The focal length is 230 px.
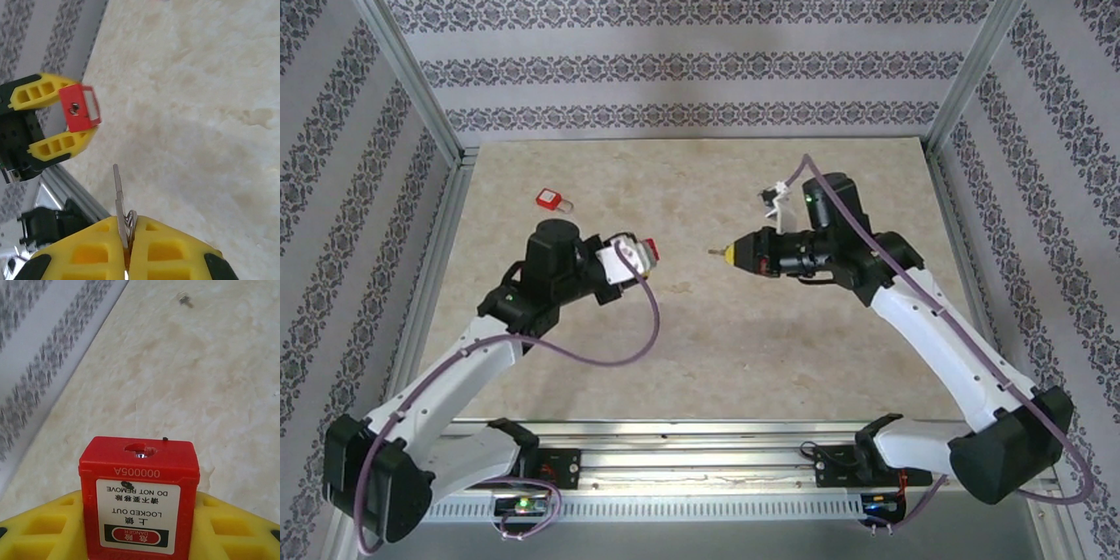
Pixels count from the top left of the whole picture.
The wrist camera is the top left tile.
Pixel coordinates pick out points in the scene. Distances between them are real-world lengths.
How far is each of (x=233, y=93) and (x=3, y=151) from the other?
319 mm

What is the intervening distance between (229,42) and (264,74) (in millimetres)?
83

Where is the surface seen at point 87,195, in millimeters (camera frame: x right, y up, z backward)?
(-133, -140, -566)

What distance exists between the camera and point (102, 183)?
53.4 centimetres

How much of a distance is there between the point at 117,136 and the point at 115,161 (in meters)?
0.06

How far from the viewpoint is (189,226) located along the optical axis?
0.36m

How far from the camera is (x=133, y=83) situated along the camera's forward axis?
1.707 feet

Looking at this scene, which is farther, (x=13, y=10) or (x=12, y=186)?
(x=12, y=186)

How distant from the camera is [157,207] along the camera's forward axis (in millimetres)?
413

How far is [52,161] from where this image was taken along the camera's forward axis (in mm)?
208

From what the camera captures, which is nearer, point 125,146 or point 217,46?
point 217,46

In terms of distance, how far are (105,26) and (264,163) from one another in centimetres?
55.7

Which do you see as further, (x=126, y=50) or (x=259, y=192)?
(x=126, y=50)

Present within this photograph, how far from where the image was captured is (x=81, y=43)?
2.409 feet

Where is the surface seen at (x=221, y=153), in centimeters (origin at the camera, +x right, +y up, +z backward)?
(12.1, -2.0, -35.3)

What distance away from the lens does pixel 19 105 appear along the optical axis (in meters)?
0.20

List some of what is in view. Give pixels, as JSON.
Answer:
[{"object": "key", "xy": [119, 195]}]

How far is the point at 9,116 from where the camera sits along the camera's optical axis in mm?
213
